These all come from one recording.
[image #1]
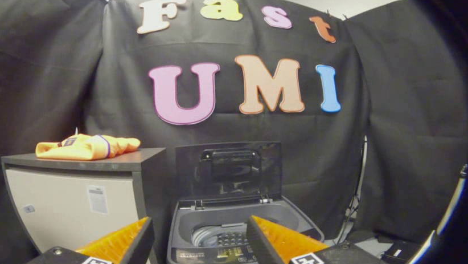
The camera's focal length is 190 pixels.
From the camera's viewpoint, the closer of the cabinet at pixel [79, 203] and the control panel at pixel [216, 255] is the cabinet.
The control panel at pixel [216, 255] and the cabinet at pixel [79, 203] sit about 31 cm from each other.
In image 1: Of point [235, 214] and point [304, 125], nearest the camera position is point [235, 214].
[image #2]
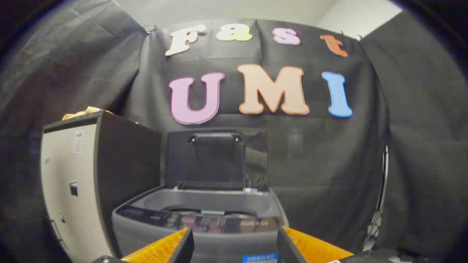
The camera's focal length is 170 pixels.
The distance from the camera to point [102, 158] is 30 cm.
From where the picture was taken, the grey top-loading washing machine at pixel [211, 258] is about 20 cm away.
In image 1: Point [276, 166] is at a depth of 62 cm.
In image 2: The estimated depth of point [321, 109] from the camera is 77 cm.
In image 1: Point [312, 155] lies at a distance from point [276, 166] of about 36 cm.
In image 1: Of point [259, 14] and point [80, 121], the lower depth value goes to point [80, 121].
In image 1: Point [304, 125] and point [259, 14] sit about 71 cm from each other.
